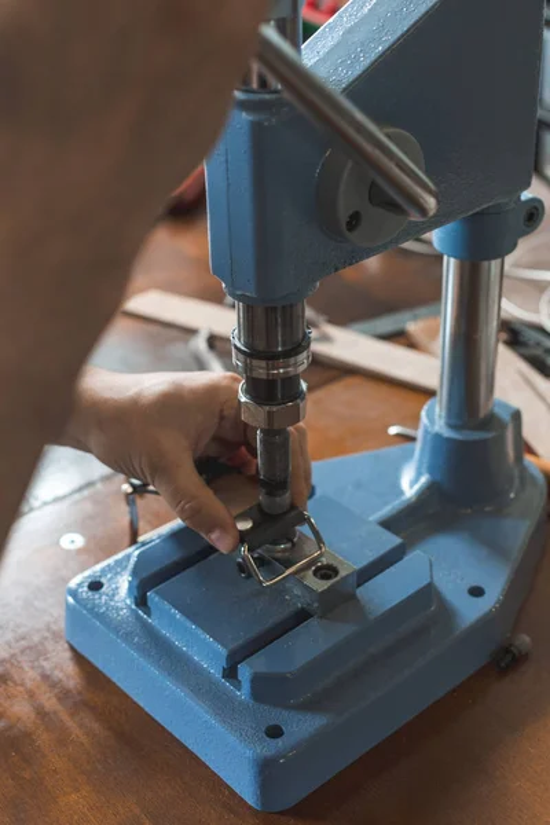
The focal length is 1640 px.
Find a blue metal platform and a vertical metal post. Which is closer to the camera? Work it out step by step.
Blue metal platform: at (301, 657), depth: about 92.0 cm
Vertical metal post: at (469, 340), depth: about 104.8 cm
Comparison: 92.0 < 104.8
Closer to the camera: blue metal platform
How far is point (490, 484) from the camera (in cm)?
107.6
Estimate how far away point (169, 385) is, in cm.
100.6
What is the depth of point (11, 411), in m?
0.61
